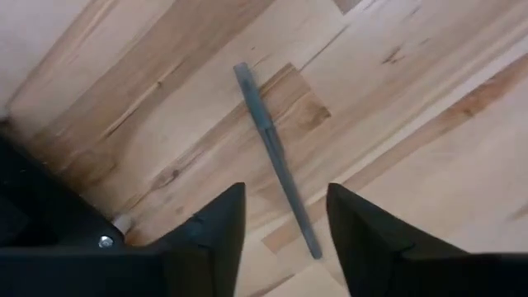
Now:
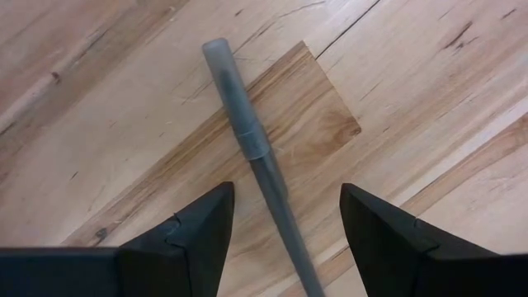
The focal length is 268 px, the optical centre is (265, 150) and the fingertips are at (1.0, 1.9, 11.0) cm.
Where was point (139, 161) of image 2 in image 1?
[200, 129]
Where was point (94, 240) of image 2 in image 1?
[171, 177]
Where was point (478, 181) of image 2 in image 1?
[421, 154]
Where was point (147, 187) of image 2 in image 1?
[202, 146]
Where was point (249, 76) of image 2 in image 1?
[260, 82]
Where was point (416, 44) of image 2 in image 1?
[363, 62]
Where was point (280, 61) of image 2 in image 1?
[277, 74]
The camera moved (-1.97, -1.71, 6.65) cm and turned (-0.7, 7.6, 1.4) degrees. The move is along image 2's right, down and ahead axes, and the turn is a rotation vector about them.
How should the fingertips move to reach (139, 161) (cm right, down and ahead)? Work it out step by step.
Same point in image 1: (200, 129)
Lens distortion: small
Without the rotation = (200, 129) rotated by (0.7, -7.6, -1.4) degrees = (160, 127)
Shift in y = 127 − 161 = -34 px
Pixels from centre = 127 − 150 = -23 px
Depth = (focal length × move down − pixels from centre × move ahead) / shift = (268 × (-1.71) − (-23) × 6.65) / (-34) = (-458.28 − (-152.95)) / (-34) = -305.33 / (-34) = 9.0 cm
Right of the camera = (x − centre x) × depth / focal length = (139 − 265) × 9.0 / 268 = -4.2 cm
Down from the camera = (y − centre y) × depth / focal length = (161 − 150) × 9.0 / 268 = 0.4 cm
Offset = (right, down, depth) − fingertips = (-4.2, 0.4, 9.0) − (1.0, 1.9, 11.0) = (-5.2, -1.5, -2.0) cm
Between the fingers? no
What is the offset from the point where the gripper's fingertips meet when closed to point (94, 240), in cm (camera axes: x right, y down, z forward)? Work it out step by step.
Same point in image 1: (171, 177)
Lens distortion: small
Without the rotation = (171, 177) rotated by (0.7, -7.6, -1.4) degrees = (130, 178)
Shift in y = 178 − 240 = -62 px
Pixels from centre = 178 − 150 = 28 px
Depth = (focal length × move down − pixels from centre × move ahead) / shift = (268 × (-1.71) − 28 × 6.65) / (-62) = (-458.28 − 186.2) / (-62) = -644.48 / (-62) = 10.4 cm
Right of the camera = (x − centre x) × depth / focal length = (94 − 265) × 10.4 / 268 = -6.6 cm
Down from the camera = (y − centre y) × depth / focal length = (240 − 150) × 10.4 / 268 = 3.5 cm
Offset = (right, down, depth) − fingertips = (-6.6, 3.5, 10.4) − (1.0, 1.9, 11.0) = (-7.6, 1.6, -0.6) cm
Between the fingers? no
